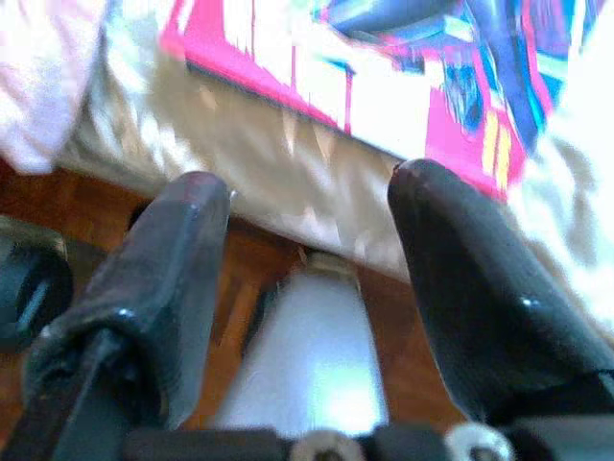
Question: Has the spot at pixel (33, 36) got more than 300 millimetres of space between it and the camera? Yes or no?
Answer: No

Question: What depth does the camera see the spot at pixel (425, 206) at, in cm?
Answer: 7.9 centimetres

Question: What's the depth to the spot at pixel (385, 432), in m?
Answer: 0.050 metres

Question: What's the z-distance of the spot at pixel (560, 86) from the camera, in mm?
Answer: 217 millimetres

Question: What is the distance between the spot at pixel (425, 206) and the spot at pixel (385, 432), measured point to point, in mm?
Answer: 45 millimetres

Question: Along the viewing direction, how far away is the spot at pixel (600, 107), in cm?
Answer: 22.0 centimetres

